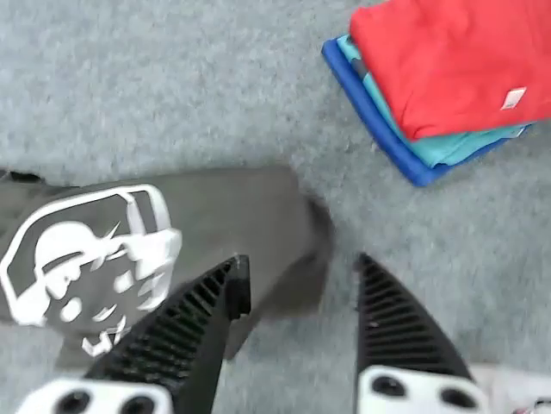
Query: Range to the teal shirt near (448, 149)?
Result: 310 mm
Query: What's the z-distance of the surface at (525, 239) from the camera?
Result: 336 mm
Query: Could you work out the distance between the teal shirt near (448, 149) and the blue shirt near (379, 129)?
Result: 55 mm
